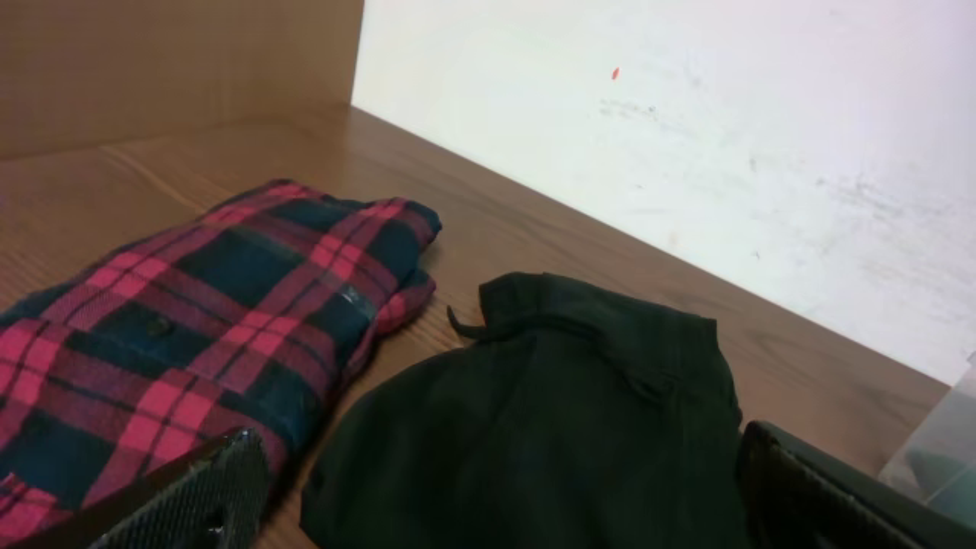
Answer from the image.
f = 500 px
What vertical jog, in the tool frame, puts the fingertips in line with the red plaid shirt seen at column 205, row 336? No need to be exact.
Down 6 cm
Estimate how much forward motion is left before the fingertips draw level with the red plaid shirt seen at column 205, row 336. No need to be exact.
13 cm
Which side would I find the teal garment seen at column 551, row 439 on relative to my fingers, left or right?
Right
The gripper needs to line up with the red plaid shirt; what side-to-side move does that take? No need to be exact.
Left 14 cm
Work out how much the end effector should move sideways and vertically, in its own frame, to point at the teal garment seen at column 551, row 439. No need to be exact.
Right 3 cm; down 11 cm
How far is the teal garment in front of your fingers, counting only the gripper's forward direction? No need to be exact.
12 cm
